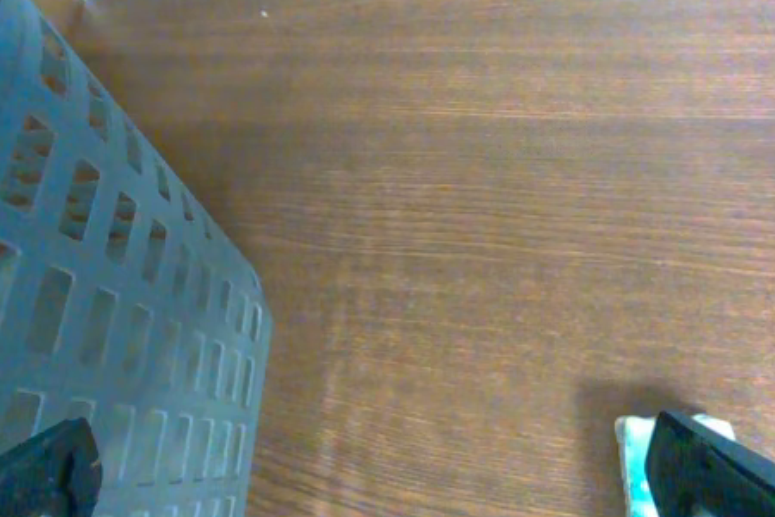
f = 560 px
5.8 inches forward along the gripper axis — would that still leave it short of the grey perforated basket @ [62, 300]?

no

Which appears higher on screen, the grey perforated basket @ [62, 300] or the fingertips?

the grey perforated basket @ [62, 300]

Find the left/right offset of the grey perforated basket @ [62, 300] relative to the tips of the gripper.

3.7 inches to the left

